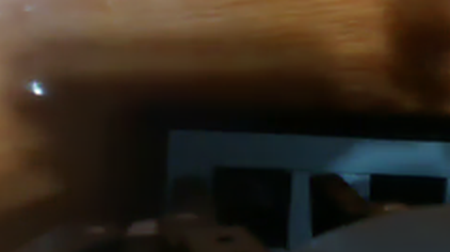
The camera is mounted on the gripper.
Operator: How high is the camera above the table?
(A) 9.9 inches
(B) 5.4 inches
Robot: A
